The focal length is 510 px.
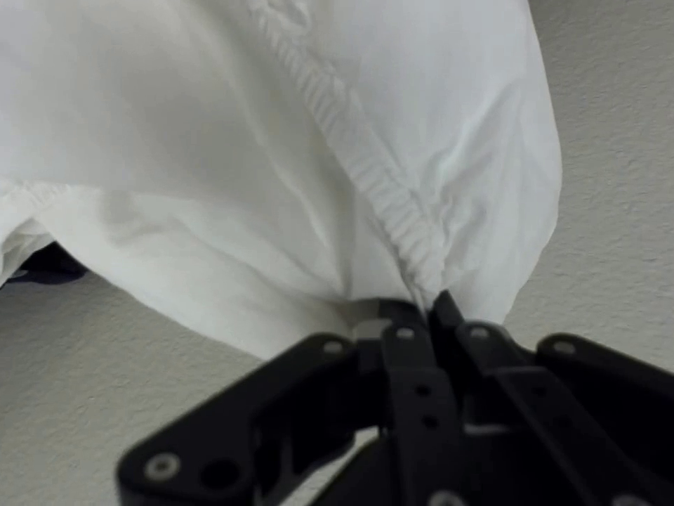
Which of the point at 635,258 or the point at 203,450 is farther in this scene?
the point at 635,258

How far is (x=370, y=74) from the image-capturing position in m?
0.142

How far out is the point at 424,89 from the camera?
0.145 metres

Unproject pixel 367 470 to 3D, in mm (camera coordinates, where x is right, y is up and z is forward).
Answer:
(5, -36, 86)

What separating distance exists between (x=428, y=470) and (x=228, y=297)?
0.096m

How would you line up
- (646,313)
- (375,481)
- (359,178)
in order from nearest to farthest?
(375,481) → (359,178) → (646,313)

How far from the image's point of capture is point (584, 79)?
51.5 cm

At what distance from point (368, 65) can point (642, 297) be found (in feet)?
1.195

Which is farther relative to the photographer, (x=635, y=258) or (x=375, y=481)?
(x=635, y=258)

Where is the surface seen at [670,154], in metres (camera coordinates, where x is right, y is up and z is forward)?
(0.287, 0.085, 0.458)

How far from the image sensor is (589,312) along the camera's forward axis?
0.416 meters

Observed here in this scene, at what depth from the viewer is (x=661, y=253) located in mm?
422

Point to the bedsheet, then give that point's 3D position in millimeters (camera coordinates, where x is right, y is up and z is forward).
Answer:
(229, 161), at (-32, 27, 151)

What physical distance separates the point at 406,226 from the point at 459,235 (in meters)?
0.019

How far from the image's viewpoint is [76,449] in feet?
1.583

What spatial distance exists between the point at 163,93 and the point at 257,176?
37 millimetres

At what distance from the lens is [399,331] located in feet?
0.428

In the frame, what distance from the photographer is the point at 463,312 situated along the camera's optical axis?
0.156m
